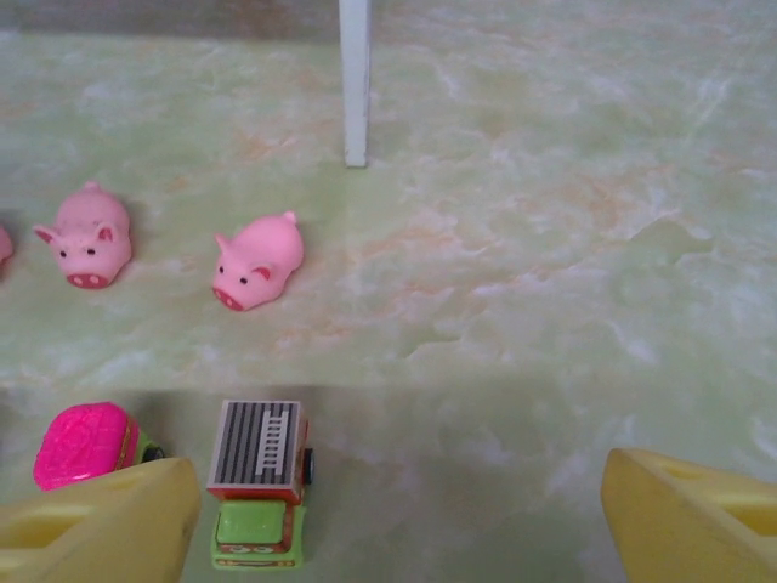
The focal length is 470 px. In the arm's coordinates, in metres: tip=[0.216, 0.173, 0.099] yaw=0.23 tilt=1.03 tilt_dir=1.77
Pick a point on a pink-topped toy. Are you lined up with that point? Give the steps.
Pink-topped toy: at (84, 443)
Where the gripper would land if lowered vertically: (391, 539)
Offset right in the image ≈ -0.097 m
Offset up in the image ≈ 0.023 m
Image right, in the arm's axes = (cos(yaw), sin(yaw)) = (cos(0.23), sin(0.23)) = (0.974, 0.228)
Image up, in the arm's axes = (-sin(yaw), cos(yaw)) = (-0.228, 0.974)
Move = offset right * image right + offset up * image up = -0.097 * (0.974, 0.228) + 0.023 * (-0.228, 0.974) = (-0.100, 0.000) m
Target = tip + move = (0.216, 0.173) + (-0.100, 0.000) = (0.116, 0.173) m
Length of the move = sqrt((-0.100)^2 + 0.000^2) = 0.100 m
Lined up (within 0.02 m)? 0.100 >= 0.02, so no
